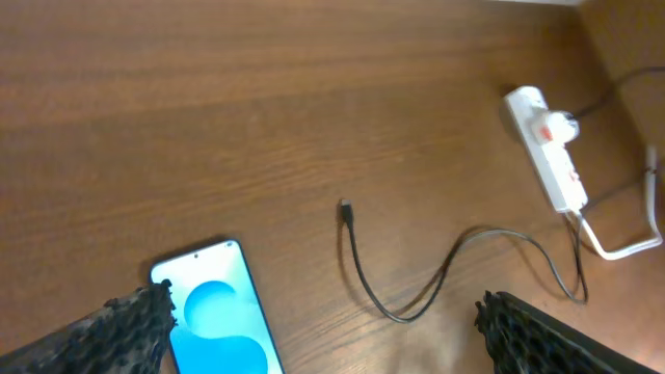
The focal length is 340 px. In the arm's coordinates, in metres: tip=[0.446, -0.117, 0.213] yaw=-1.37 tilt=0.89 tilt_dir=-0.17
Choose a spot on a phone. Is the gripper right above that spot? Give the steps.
Phone: pixel (222, 343)
Spot straight below the gripper: (225, 310)
Gap right in the picture ≈ 0.001 m
Gap up in the picture ≈ -0.025 m
Picture right, in the arm's axes = (cos(yaw), sin(yaw)) = (cos(-1.37), sin(-1.37)) = (0.199, -0.980)
Picture up, in the arm's axes = (-sin(yaw), cos(yaw)) = (0.980, 0.199)
Move = gap right * picture right + gap up * picture up = 0.001 * (0.199, -0.980) + (-0.025) * (0.980, 0.199) = (-0.024, -0.006) m
Target = tip + move = (0.446, -0.117) + (-0.024, -0.006) = (0.422, -0.123) m
Distance to move = sqrt((-0.024)^2 + (-0.006)^2) = 0.025 m
Lined up (within 0.02 m)? 0.025 >= 0.02, so no
